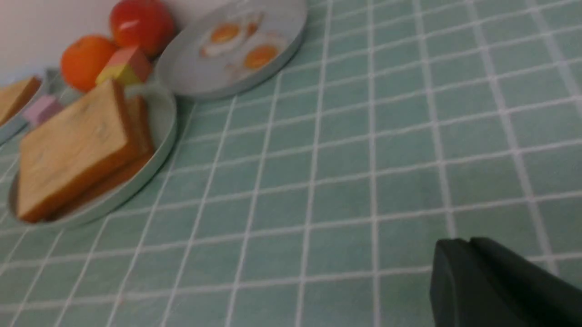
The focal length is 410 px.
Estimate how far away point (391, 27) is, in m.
0.429
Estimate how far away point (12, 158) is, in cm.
51.7
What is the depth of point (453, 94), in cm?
33.7
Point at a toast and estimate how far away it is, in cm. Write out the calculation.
Position in the image: (82, 146)
Edge pixels: (18, 187), (128, 114)
Span in the image = sqrt((128 - 18)**2 + (187 - 114)**2) = 132 px
True span ~ 12.4 cm
Distance = focal length * true span / span in the image = 410 * 12.4 / 132 = 38.5 cm
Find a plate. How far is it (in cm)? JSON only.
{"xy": [158, 98], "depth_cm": 46.5}
